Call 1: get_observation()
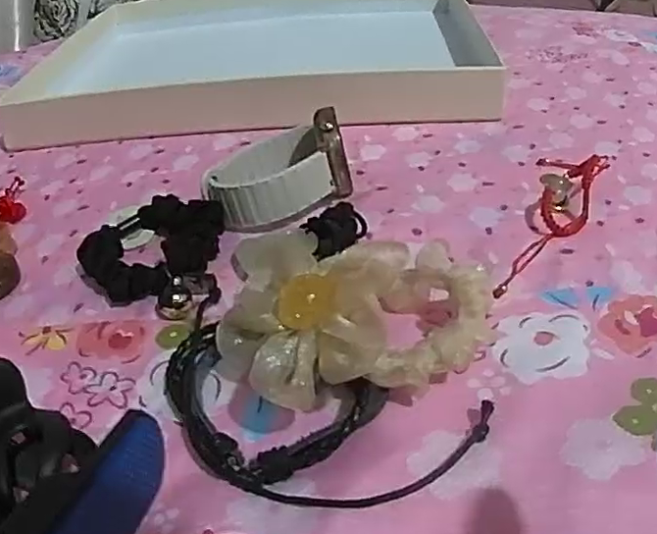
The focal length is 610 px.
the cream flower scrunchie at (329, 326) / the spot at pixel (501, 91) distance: 222 mm
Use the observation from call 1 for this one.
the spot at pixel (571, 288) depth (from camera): 224 mm
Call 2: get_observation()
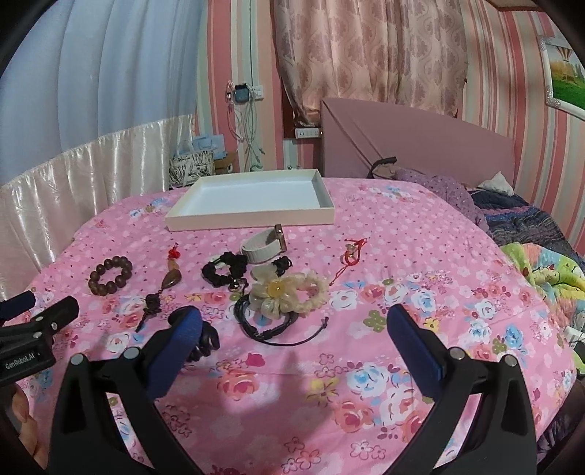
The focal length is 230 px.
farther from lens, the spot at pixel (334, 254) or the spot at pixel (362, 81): the spot at pixel (362, 81)
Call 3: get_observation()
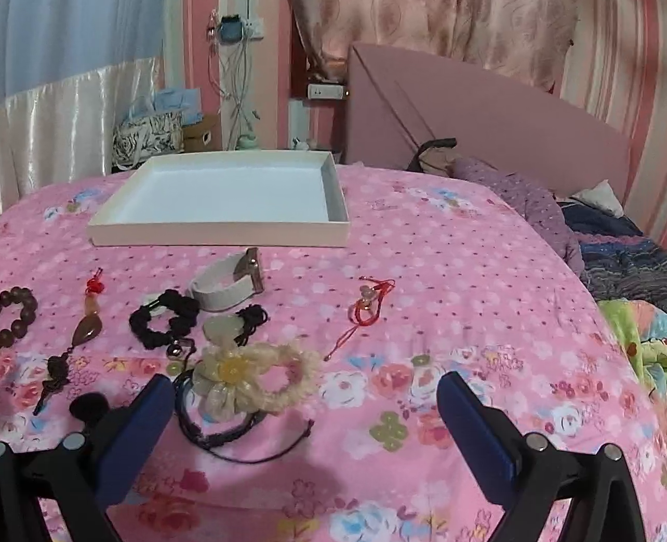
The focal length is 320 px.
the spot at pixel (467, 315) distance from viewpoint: 304 mm
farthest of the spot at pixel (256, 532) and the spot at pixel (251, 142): the spot at pixel (251, 142)
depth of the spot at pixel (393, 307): 306 mm
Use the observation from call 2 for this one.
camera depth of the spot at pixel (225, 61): 1003 mm
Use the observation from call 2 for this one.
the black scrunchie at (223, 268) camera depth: 322 mm
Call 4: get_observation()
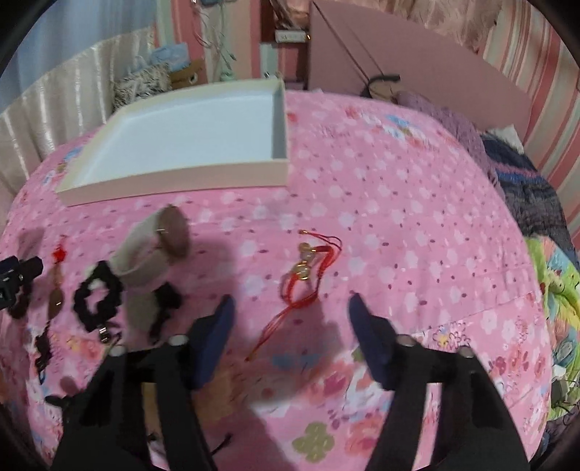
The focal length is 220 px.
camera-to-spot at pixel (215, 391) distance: 119 mm
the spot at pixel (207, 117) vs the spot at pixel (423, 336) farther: the spot at pixel (207, 117)
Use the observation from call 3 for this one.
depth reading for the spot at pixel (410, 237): 396 mm
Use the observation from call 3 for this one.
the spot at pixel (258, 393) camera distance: 186 mm
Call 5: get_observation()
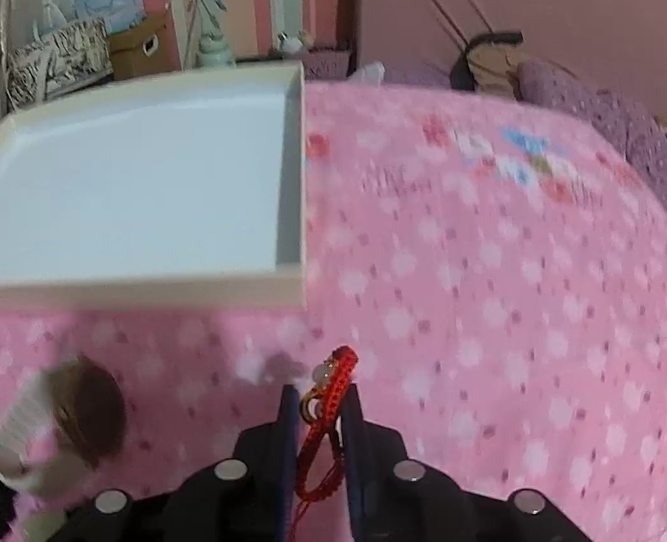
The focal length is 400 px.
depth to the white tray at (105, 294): 179 mm
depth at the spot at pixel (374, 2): 849 mm
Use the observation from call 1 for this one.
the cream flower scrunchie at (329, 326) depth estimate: 175 mm
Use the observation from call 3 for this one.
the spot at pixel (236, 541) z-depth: 132 mm
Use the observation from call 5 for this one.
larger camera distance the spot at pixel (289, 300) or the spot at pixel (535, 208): the spot at pixel (535, 208)
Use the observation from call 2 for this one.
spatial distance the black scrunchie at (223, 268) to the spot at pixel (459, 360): 313 mm
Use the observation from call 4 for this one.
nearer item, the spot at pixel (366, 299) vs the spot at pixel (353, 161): the spot at pixel (366, 299)
